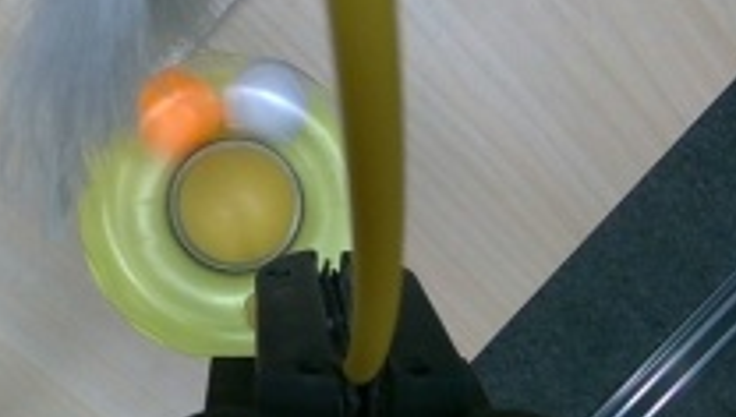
extra camera distance the spot at pixel (543,394) compared to the spot at pixel (129,355): 83.5 centimetres.
extra camera distance the spot at pixel (617,227) compared to the spot at pixel (302,333): 109.8 centimetres.
extra camera distance the spot at pixel (19,341) compared to the spot at pixel (440,394): 27.1 centimetres.
